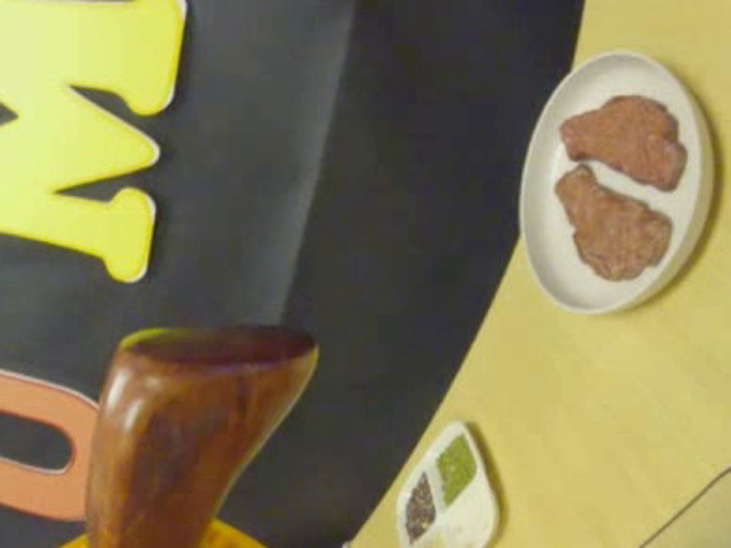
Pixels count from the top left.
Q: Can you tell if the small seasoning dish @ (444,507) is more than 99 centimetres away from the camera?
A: no
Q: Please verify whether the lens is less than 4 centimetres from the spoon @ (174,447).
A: no
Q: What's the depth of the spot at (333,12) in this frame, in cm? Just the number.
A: 54.4
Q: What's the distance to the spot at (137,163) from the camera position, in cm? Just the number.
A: 57.8
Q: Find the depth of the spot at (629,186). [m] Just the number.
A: 0.444
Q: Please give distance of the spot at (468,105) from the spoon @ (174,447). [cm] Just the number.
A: 59.2
